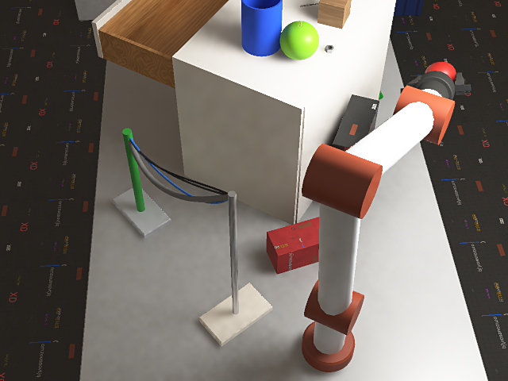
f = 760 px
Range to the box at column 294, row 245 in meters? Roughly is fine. The depth of the box at column 294, row 245 is 1.5 m.
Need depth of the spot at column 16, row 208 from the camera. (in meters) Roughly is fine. The estimated depth of the spot at column 16, row 208 from the camera is 2.5 m.
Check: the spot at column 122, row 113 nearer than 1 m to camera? no
